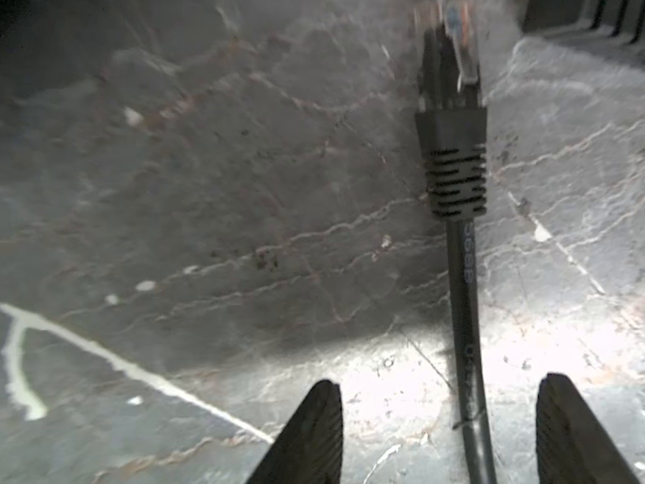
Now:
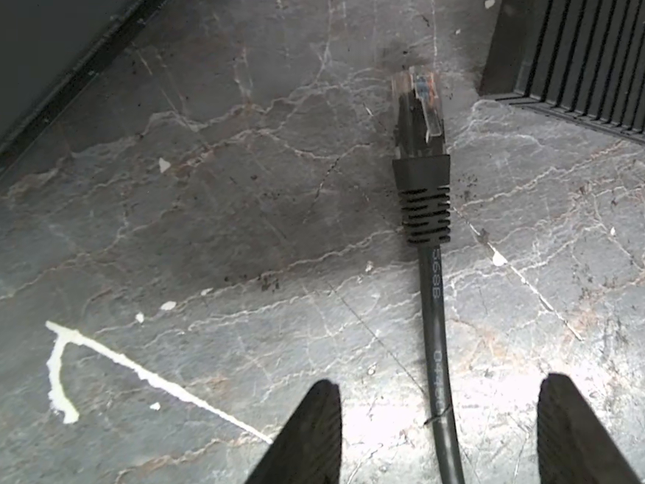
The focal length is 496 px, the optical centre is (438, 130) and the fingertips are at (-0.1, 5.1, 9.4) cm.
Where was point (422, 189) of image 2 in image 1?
[452, 149]
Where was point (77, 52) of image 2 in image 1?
out of view
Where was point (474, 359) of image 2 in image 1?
[510, 349]
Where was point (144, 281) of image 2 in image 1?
[115, 257]
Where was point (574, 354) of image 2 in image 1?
[627, 345]
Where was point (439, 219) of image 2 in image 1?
[473, 186]
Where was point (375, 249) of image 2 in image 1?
[394, 221]
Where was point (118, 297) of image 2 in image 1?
[85, 276]
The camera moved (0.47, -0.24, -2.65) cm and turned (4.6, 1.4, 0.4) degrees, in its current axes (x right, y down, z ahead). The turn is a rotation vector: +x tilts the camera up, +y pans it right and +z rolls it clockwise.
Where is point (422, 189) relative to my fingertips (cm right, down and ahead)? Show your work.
In image 1: (452, 149)
Lens distortion: small
Corrected for the turn = (452, 149) rotated by (-4.6, -1.4, -0.4) degrees = (440, 189)
Shift in x = 440 - 422 = 18 px
Pixels from centre = 440 - 438 = 2 px
Depth = (focal length * move right - pixels from centre * move ahead) / shift = (496 * 0.47 - 2 * (-2.65)) / 18 = (233.12 - (-5.3)) / 18 = 238.42 / 18 = 13.2 cm
Right of the camera = (x - centre x) * depth / focal length = (422 - 438) * 13.2 / 496 = -0.4 cm
Down from the camera = (y - centre y) * depth / focal length = (189 - 130) * 13.2 / 496 = 1.6 cm
Offset = (right, down, depth) - fingertips = (-0.4, 1.6, 13.2) - (-0.1, 5.1, 9.4) = (-0.3, -3.5, 3.8) cm
Would closing now pinch that exact spot? no
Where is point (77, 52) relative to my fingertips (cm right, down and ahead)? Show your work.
In image 1: out of view, so can't triangulate
Depth ~ 10.1 cm
Right of the camera = (x - centre x) * depth / focal length = (77 - 438) * 10.1 / 496 = -7.4 cm
Down from the camera = (y - centre y) * depth / focal length = (52 - 130) * 10.1 / 496 = -1.6 cm
Offset = (right, down, depth) - fingertips = (-7.4, -1.6, 10.1) - (-0.1, 5.1, 9.4) = (-7.3, -6.7, 0.7) cm
Would closing now pinch that exact spot? no
